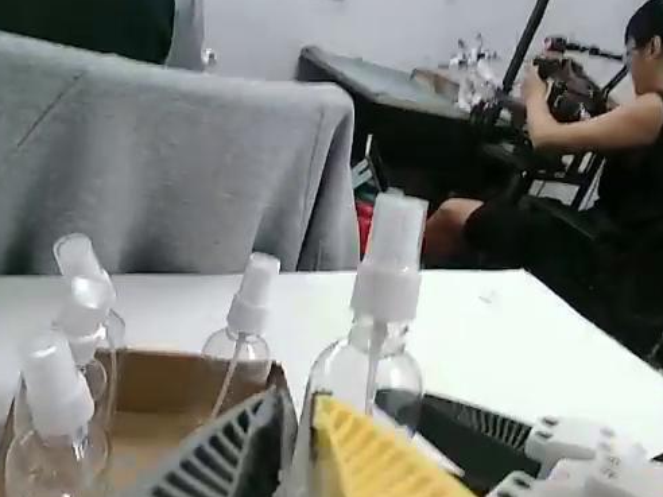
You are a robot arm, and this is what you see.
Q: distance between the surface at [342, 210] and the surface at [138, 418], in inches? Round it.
approx. 14 in
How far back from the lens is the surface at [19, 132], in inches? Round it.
approx. 19 in
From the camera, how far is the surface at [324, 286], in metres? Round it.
approx. 0.66 m
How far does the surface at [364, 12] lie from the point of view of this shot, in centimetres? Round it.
approx. 238 cm
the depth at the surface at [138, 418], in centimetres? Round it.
approx. 42 cm
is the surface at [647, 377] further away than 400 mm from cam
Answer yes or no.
yes
